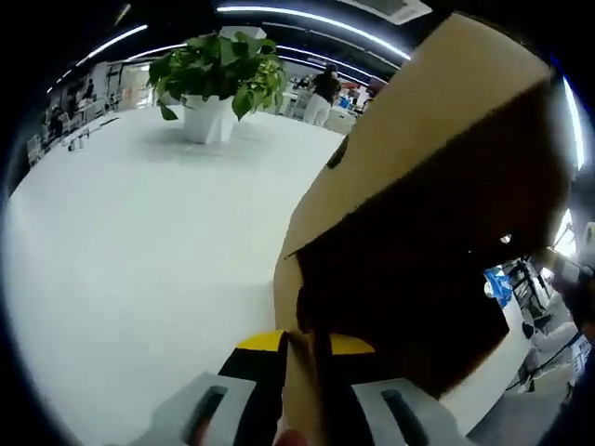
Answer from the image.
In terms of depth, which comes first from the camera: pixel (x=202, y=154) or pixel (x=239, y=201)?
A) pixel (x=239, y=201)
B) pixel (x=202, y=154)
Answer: A) pixel (x=239, y=201)
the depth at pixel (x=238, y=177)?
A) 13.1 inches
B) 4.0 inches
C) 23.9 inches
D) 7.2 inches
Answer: A) 13.1 inches
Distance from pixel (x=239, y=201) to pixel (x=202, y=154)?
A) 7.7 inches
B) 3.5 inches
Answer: A) 7.7 inches
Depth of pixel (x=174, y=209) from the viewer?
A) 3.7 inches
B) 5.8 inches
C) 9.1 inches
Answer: C) 9.1 inches
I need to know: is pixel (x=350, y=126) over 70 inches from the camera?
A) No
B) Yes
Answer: B) Yes
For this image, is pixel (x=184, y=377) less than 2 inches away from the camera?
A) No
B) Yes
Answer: A) No
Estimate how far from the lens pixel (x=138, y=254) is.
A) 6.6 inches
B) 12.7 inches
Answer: A) 6.6 inches
